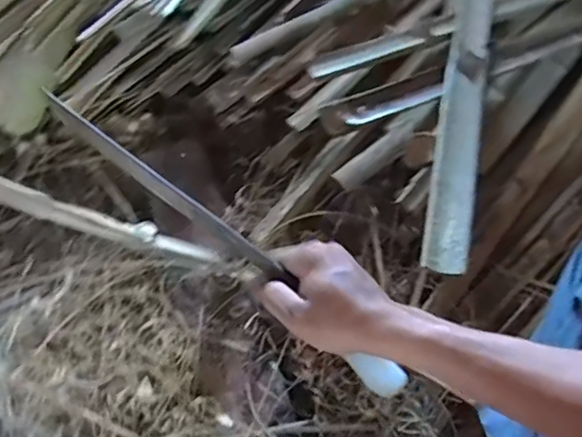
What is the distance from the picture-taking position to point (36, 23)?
1114 mm

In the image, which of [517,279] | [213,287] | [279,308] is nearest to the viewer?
[279,308]

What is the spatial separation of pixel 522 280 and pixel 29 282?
760mm

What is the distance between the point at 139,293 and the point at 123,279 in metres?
0.045

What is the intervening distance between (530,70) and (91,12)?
0.825m

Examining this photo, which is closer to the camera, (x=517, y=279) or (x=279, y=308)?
(x=279, y=308)

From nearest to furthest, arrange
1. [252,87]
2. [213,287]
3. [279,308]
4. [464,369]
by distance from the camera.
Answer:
[464,369] < [279,308] < [213,287] < [252,87]

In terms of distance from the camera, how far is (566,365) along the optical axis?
1.326ft

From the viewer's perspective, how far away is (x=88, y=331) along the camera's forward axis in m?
0.886

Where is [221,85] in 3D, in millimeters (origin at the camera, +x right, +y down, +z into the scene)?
(-125, -240, 1049)

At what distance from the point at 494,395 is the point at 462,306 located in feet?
1.145

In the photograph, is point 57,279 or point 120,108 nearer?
point 57,279

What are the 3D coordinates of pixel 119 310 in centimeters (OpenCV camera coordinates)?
(-26.8, 14.4, 90.8)

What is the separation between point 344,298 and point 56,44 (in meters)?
0.942

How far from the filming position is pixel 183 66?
3.682 ft

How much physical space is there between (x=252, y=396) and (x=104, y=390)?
22.7cm

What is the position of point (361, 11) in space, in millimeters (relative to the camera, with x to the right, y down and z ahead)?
(114, -335, 943)

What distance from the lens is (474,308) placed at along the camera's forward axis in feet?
2.451

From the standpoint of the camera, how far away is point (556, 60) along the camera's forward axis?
888 millimetres

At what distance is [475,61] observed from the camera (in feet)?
2.575

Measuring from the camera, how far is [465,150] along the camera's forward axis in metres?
0.708

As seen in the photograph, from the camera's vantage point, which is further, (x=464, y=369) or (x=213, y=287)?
(x=213, y=287)

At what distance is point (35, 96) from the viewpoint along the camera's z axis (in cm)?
117.3
